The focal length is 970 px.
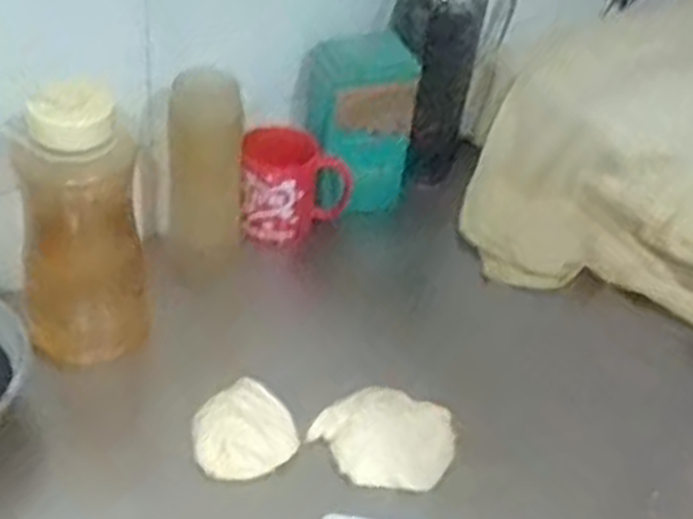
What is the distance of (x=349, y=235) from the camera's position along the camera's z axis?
3.117ft

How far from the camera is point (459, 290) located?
0.973 meters

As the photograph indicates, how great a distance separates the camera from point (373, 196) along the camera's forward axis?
941 millimetres

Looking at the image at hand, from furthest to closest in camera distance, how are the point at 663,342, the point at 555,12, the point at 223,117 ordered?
the point at 555,12, the point at 663,342, the point at 223,117

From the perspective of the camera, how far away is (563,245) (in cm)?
94.0

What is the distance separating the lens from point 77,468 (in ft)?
2.655

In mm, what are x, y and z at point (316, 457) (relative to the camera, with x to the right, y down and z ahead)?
(-24, 159, 775)

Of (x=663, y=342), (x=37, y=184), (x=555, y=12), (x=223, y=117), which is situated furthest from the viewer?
(x=555, y=12)

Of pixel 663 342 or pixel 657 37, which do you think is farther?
pixel 657 37

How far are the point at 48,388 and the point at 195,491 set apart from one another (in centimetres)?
15.5

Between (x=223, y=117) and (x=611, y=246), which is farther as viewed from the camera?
(x=611, y=246)

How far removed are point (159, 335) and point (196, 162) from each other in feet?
0.514

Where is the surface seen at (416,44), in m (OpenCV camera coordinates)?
(0.064, -0.195, 0.878)

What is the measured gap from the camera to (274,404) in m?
0.769

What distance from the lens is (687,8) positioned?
1.037m

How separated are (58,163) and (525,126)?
1.530 feet

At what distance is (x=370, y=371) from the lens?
0.965m

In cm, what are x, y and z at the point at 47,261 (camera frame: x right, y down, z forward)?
(-23.5, 0.2, 75.3)

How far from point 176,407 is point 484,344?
31.6cm

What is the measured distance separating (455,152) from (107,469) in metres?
0.450

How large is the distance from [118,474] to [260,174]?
0.294 metres

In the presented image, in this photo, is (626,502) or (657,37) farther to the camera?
(657,37)

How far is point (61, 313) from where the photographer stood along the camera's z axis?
2.565 ft
